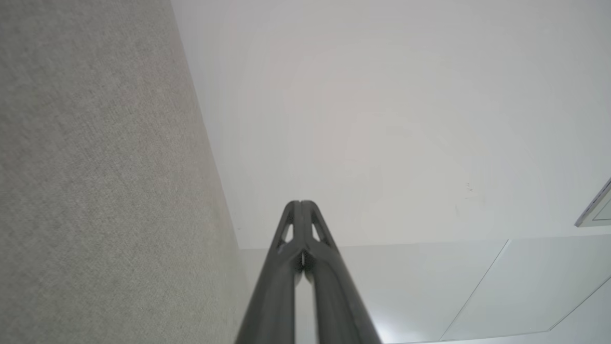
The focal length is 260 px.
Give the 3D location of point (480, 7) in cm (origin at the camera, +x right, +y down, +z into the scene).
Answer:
(28.6, -26.9, 40.7)

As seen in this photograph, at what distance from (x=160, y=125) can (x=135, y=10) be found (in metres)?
0.107

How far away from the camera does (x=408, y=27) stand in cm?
42.9

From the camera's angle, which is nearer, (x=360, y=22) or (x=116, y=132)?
(x=116, y=132)

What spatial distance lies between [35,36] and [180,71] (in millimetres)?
196

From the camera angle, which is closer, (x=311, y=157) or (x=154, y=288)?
(x=154, y=288)

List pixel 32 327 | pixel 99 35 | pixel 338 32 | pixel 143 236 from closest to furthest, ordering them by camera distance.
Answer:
pixel 32 327
pixel 99 35
pixel 143 236
pixel 338 32

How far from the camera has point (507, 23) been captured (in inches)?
16.53

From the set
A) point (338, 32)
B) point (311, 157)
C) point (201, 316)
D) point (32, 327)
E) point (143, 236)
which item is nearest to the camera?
point (32, 327)

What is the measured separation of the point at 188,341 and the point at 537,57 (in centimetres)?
71.0

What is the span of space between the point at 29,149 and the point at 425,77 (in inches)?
20.72

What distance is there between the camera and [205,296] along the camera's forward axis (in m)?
0.363

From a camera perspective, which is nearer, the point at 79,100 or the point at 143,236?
the point at 79,100

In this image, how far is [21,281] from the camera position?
0.124m

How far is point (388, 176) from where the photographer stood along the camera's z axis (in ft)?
1.958

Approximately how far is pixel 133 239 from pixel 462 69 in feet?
1.798

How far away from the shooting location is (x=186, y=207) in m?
0.308

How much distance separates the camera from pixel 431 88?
0.476 meters

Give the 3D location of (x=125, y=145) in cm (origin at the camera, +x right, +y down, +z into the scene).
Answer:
(-14.7, -2.2, 20.4)

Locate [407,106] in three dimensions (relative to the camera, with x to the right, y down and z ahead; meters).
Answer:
(0.197, -0.129, 0.500)

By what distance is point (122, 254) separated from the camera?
0.196 metres

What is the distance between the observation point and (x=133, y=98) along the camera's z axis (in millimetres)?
215

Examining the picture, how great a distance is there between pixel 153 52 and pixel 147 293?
0.772 ft
